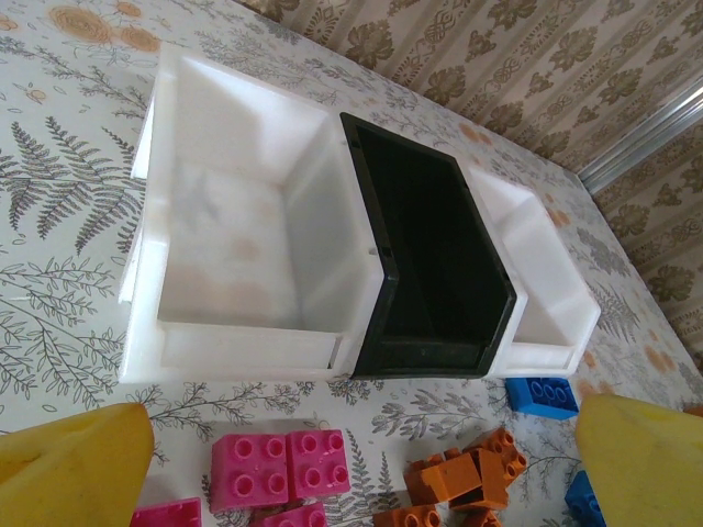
In a left-to-right scan of the image, is the blue lego at (545,397) met before or after the midpoint? Answer: after
To tow the magenta brick at (174,509) toward the nearer side edge of the picture, do you pull it right? Answer: no
If you removed whichever of the blue lego at (545,397) or the magenta-pink lego at (247,471) is further left in the image, which would remain? Answer: the blue lego
To move the magenta brick at (174,509) farther from the middle of the picture, which way would it have to go, left or right? Answer: left
If a sonar at the camera pinged, whose echo would come back first, the magenta brick at (174,509) or the blue lego at (545,397)? Answer: the magenta brick
